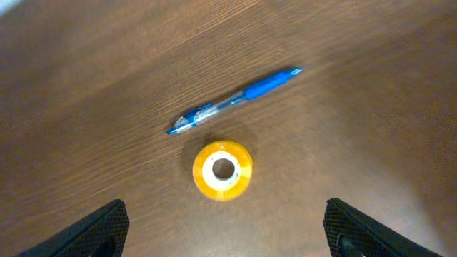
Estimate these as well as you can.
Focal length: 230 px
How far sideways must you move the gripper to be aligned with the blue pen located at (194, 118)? 3.3 centimetres left
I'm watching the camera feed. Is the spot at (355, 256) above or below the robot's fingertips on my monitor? below
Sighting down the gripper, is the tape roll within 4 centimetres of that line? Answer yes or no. no
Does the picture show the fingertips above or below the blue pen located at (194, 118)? below
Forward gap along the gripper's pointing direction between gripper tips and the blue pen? ~14.0 centimetres
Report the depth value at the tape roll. ~21.8 centimetres
